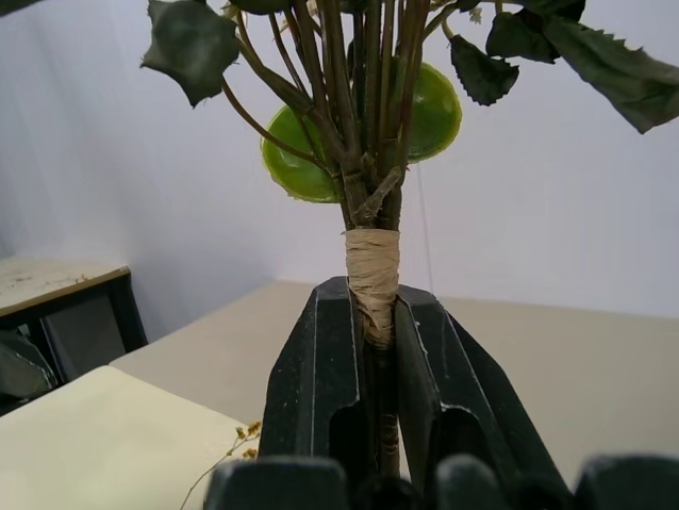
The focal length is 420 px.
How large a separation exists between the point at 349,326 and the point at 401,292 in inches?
0.71

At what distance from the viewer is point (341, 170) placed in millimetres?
86

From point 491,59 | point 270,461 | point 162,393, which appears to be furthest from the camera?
point 162,393

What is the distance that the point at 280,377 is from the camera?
6.6cm

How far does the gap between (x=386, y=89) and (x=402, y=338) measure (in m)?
0.048

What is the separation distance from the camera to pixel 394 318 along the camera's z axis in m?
0.085

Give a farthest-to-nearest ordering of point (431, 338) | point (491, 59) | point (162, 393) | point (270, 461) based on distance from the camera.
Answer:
point (162, 393)
point (491, 59)
point (431, 338)
point (270, 461)

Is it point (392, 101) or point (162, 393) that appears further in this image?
point (162, 393)

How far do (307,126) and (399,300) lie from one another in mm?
42

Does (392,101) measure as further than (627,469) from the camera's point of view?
Yes

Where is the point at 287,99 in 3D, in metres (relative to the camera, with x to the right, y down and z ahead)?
(-0.010, -0.031, 0.084)

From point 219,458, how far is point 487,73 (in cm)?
43.2

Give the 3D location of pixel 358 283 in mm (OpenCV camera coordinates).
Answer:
(4, 6, 85)

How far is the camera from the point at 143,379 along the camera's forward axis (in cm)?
61.3

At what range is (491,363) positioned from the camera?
2.66 inches

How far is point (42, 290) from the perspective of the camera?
3.547 feet

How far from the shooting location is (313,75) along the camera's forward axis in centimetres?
8.3

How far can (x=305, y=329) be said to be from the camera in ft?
0.248

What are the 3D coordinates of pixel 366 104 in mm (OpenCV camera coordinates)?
(5, -30, 84)

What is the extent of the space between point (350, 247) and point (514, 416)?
4.2 centimetres

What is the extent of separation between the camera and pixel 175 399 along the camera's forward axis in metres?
0.545

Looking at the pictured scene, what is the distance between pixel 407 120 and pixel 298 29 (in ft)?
0.092
